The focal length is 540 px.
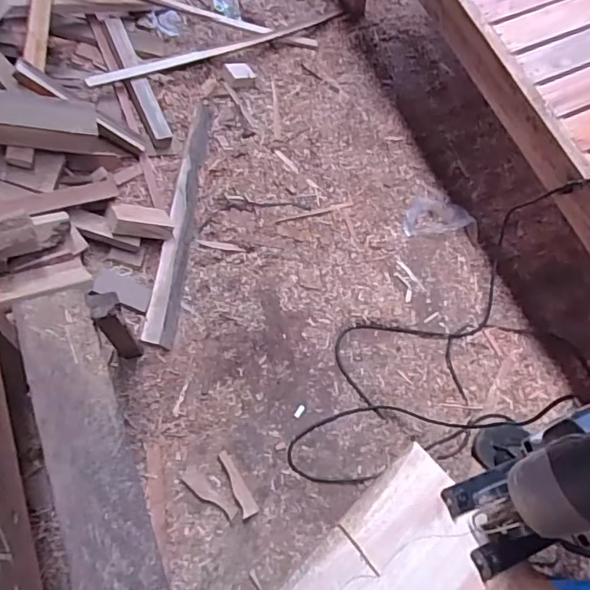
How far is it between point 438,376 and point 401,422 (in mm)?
138

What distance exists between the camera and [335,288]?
122.3cm

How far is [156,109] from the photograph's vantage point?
1.20 meters

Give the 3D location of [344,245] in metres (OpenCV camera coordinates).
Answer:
(0.117, -0.117, 1.267)

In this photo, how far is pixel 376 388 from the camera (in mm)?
1148

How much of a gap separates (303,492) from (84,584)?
482mm

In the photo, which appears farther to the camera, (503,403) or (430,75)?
(430,75)

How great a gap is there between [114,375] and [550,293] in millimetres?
972

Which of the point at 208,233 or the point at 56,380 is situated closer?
the point at 56,380

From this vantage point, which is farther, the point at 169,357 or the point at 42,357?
the point at 169,357

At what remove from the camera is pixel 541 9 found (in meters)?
1.06

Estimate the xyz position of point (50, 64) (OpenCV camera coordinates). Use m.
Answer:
(-0.530, -0.498, 1.168)

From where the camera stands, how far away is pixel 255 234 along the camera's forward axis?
1.24 metres

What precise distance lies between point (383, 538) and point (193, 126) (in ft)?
3.59

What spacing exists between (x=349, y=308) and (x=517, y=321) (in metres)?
0.38

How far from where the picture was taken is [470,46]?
1.06 m

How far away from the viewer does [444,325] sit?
1.21 meters

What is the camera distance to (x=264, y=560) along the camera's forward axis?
40.12 inches

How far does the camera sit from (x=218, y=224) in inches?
47.86

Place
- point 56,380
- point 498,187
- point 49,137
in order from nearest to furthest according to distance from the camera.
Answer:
point 56,380 < point 49,137 < point 498,187

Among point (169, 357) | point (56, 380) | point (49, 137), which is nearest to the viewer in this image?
point (56, 380)

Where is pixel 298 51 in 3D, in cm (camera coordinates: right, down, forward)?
(0.9, -65.2, 144.2)

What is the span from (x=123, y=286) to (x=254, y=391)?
1.112 feet
